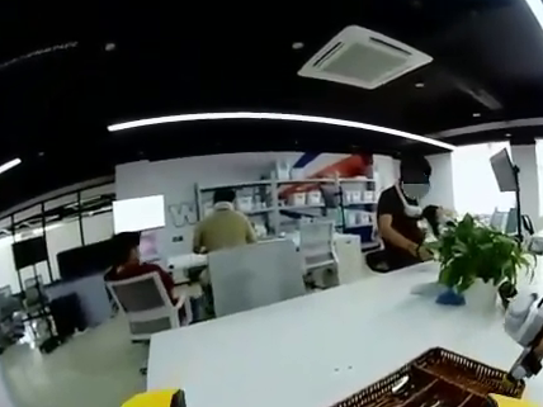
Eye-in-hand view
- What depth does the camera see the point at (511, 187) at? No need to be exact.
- Roughly 153 cm.
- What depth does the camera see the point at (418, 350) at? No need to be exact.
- Roughly 55 cm.
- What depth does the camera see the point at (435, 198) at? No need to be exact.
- Roughly 574 cm.
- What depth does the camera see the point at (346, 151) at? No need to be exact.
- Roughly 641 cm.
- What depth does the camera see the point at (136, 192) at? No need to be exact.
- Roughly 519 cm.
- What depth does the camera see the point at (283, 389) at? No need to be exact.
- Roughly 50 cm.
